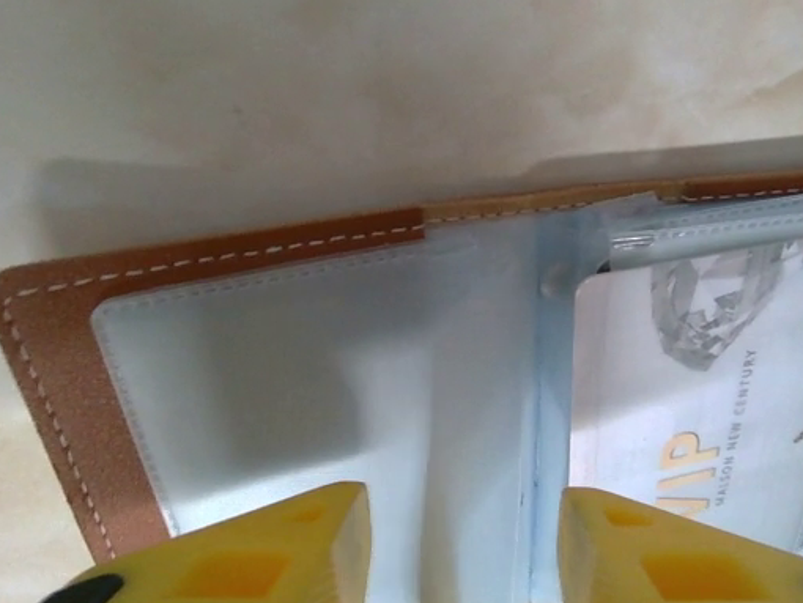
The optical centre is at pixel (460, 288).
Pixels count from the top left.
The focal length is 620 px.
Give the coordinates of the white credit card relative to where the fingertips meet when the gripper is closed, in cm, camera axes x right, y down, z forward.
(4.3, -2.2, 1.2)
